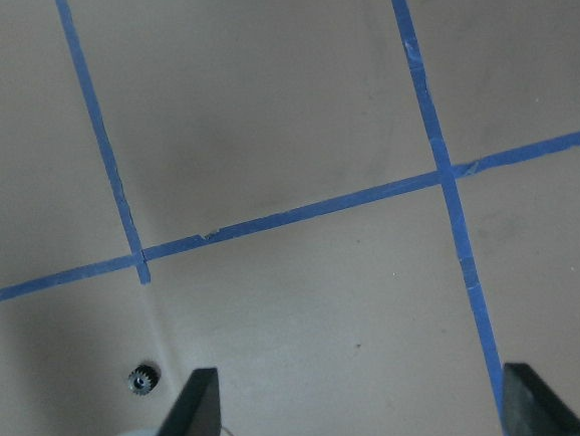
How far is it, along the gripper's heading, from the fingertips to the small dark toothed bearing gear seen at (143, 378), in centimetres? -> 21.0 centimetres from the fingertips.
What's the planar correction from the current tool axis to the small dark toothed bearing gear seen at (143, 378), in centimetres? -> You'd move 15.9 centimetres to the left and 10.5 centimetres down.
